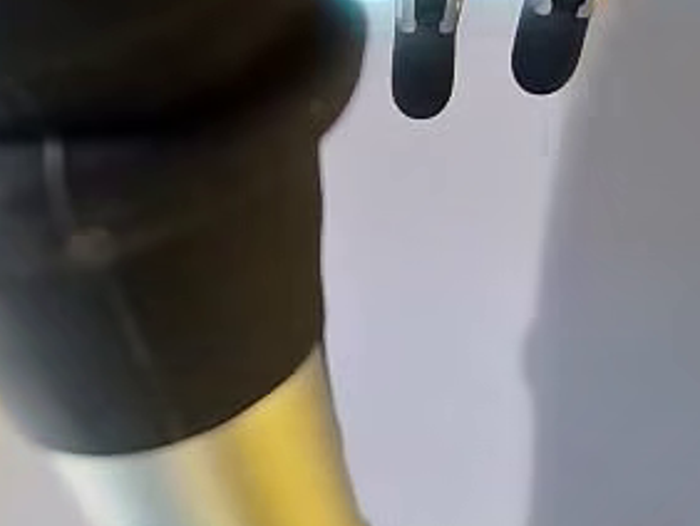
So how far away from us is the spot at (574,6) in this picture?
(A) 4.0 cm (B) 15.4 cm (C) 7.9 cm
(B)
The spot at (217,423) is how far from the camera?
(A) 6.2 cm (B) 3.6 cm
(A)
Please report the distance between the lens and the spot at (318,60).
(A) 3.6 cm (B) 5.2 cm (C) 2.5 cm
(B)
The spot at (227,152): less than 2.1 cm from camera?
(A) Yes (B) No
(B)
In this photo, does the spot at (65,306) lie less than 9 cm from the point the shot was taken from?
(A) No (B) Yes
(B)
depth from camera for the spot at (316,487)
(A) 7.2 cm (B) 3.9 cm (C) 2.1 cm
(A)
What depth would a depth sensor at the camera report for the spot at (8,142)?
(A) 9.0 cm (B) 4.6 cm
(B)
